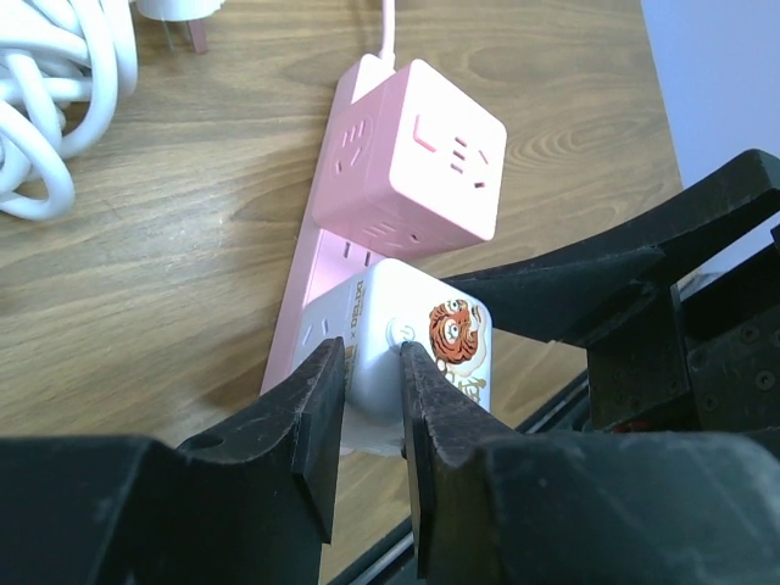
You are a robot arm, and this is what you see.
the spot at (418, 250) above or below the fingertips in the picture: above
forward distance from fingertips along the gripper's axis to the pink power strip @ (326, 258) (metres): 0.072
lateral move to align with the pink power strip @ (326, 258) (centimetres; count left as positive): 2.5
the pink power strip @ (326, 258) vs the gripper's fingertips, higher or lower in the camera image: higher
